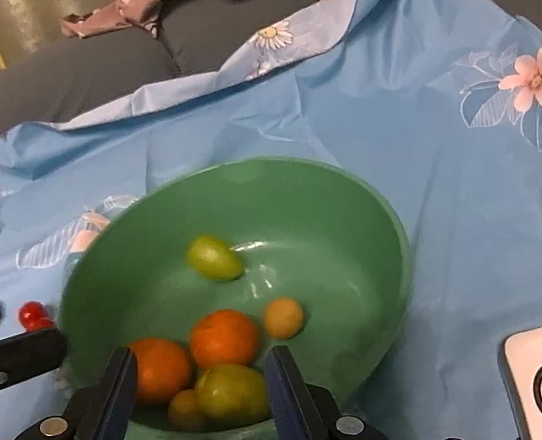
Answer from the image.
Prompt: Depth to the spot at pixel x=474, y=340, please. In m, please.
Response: 0.216m

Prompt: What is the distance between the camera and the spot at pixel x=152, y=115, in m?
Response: 0.571m

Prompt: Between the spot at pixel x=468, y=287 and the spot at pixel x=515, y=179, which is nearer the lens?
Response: The spot at pixel x=468, y=287

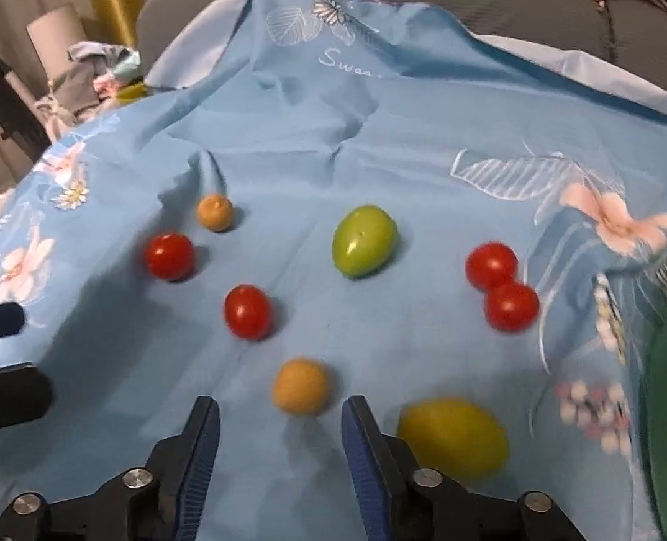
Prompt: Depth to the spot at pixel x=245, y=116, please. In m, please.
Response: 0.397m

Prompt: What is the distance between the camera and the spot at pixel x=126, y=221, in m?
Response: 0.255m

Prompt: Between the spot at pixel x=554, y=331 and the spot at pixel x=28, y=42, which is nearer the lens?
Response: The spot at pixel x=554, y=331

